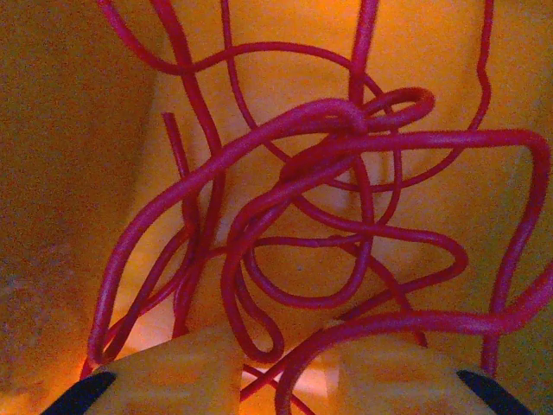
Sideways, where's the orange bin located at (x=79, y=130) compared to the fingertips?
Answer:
Left 5 cm.
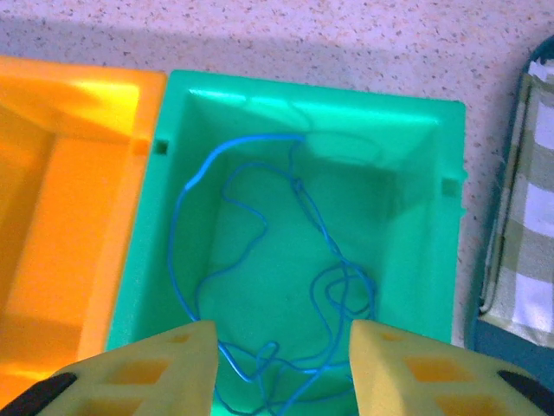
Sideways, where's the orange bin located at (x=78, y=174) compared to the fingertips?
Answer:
Left 13 cm.
